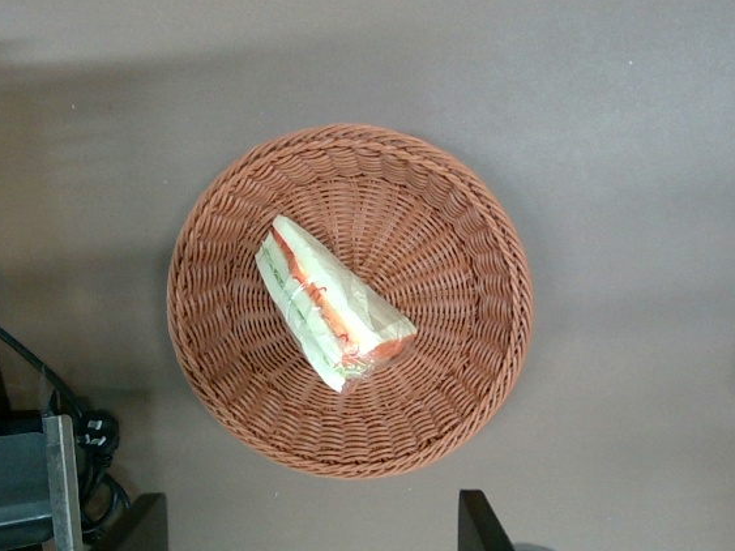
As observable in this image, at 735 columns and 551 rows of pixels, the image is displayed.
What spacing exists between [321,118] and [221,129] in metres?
0.086

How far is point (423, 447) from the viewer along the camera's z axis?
1.409 feet

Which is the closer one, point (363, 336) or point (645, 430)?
point (363, 336)

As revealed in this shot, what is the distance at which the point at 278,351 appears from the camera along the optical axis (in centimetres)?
45.6

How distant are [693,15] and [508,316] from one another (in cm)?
28.1

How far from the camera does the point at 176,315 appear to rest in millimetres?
409

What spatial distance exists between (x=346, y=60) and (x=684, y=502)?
522 mm

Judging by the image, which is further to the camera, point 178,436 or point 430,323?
point 178,436

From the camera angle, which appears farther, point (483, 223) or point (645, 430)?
point (645, 430)

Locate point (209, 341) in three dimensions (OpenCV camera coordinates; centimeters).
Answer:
(-13.5, 5.7, 43.5)

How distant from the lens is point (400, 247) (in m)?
0.429

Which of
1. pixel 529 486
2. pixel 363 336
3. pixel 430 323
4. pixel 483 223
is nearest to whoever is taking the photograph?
pixel 363 336

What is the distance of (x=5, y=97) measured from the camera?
0.440 metres

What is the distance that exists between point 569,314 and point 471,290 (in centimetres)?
9.5

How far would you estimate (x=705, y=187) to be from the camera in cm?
42.4

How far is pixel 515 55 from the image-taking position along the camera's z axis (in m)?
0.413

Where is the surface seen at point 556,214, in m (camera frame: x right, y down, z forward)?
(0.164, -0.052, 0.435)

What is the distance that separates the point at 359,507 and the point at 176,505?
184mm

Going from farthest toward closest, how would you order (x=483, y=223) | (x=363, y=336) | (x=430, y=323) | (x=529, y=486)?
(x=529, y=486), (x=430, y=323), (x=483, y=223), (x=363, y=336)

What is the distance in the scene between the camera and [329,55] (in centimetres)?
42.0

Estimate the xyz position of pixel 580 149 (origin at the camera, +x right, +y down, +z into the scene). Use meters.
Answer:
(0.179, -0.106, 0.424)

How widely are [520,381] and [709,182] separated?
0.777 ft

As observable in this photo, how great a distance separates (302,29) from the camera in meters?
0.418
